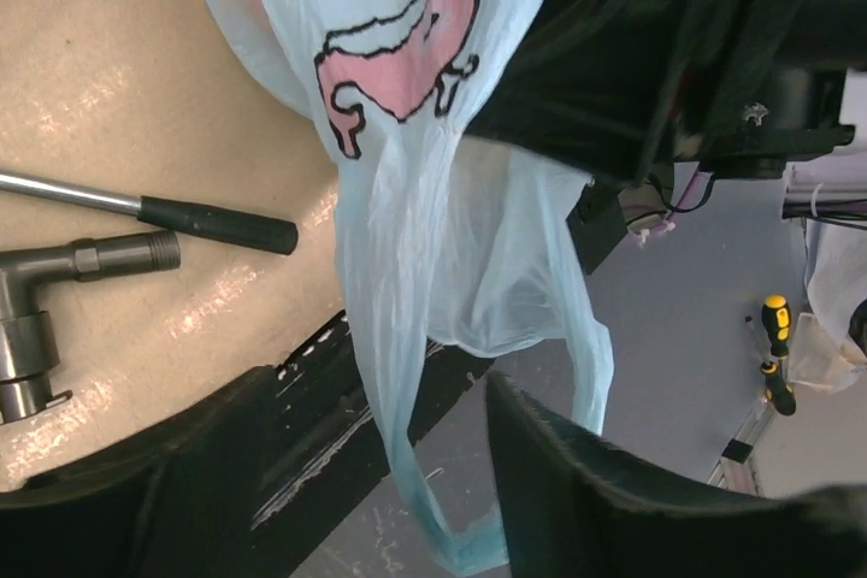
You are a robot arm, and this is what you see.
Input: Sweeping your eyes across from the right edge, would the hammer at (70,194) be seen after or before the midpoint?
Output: After.
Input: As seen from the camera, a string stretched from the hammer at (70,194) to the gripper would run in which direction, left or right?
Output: Right.
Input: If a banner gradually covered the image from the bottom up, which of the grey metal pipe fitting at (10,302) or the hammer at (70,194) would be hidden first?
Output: The grey metal pipe fitting.
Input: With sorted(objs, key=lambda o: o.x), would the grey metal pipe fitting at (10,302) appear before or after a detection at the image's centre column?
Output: Before.
